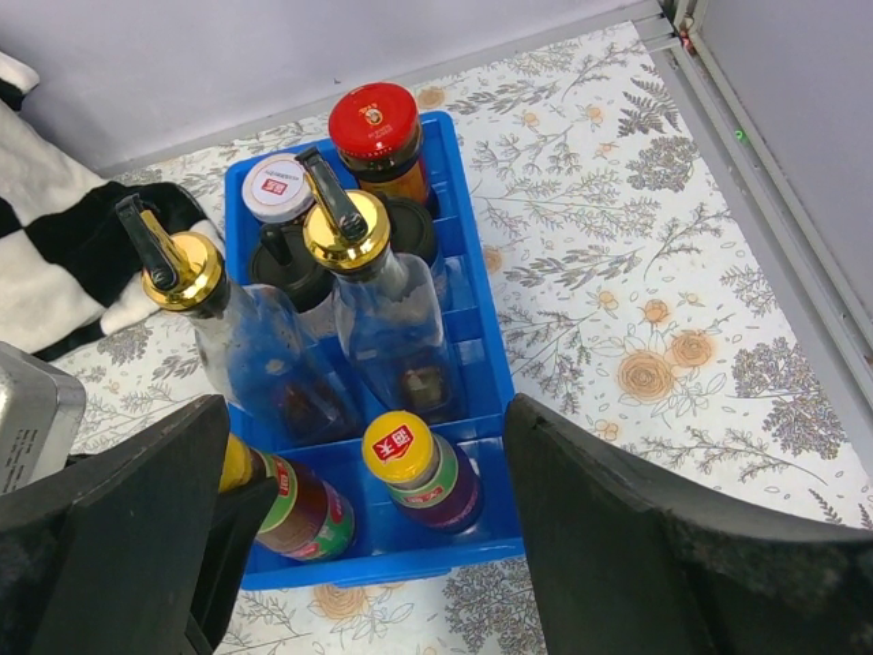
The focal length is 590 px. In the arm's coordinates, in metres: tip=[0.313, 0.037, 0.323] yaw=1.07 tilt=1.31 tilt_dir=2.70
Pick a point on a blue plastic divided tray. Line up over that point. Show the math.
Blue plastic divided tray: at (422, 556)
Going straight down, the gripper lands at: (455, 521)
Error right in the picture ≈ -0.022 m
Error up in the picture ≈ -0.019 m
Picture right, in the arm's axes = (cos(yaw), sin(yaw)) = (cos(1.07), sin(1.07)) = (0.480, 0.877)
Picture up, in the arm's axes = (-sin(yaw), cos(yaw)) = (-0.877, 0.480)
Move = error right × picture right + error up × picture up = -0.022 × (0.480, 0.877) + (-0.019) × (-0.877, 0.480) = (0.006, -0.028) m
New position = tip + move = (0.313, 0.037) + (0.006, -0.028) = (0.319, 0.009) m
Distance to move = √(0.006² + (-0.028)²) = 0.029 m
Lined up already (within 0.02 m)? 0.029 ≥ 0.02, so no
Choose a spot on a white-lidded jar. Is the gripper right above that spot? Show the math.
White-lidded jar: at (277, 191)
Going straight down, the gripper lands at: (455, 521)
Error right in the picture ≈ -0.121 m
Error up in the picture ≈ 0.253 m
Picture right, in the arm's axes = (cos(yaw), sin(yaw)) = (cos(1.07), sin(1.07)) = (0.480, 0.877)
Picture up, in the arm's axes = (-sin(yaw), cos(yaw)) = (-0.877, 0.480)
Move = error right × picture right + error up × picture up = -0.121 × (0.480, 0.877) + 0.253 × (-0.877, 0.480) = (-0.280, 0.015) m
New position = tip + move = (0.313, 0.037) + (-0.280, 0.015) = (0.033, 0.052) m
Distance to move = √((-0.280)² + 0.015²) = 0.280 m
Lined up (within 0.02 m)? 0.280 ≥ 0.02, so no
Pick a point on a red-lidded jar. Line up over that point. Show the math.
Red-lidded jar: at (374, 119)
Going straight down, the gripper lands at: (455, 521)
Error right in the picture ≈ -0.033 m
Error up in the picture ≈ 0.271 m
Picture right, in the arm's axes = (cos(yaw), sin(yaw)) = (cos(1.07), sin(1.07)) = (0.480, 0.877)
Picture up, in the arm's axes = (-sin(yaw), cos(yaw)) = (-0.877, 0.480)
Move = error right × picture right + error up × picture up = -0.033 × (0.480, 0.877) + 0.271 × (-0.877, 0.480) = (-0.254, 0.101) m
New position = tip + move = (0.313, 0.037) + (-0.254, 0.101) = (0.059, 0.138) m
Distance to move = √((-0.254)² + 0.101²) = 0.273 m
Lined up already (within 0.02 m)? 0.273 ≥ 0.02, so no
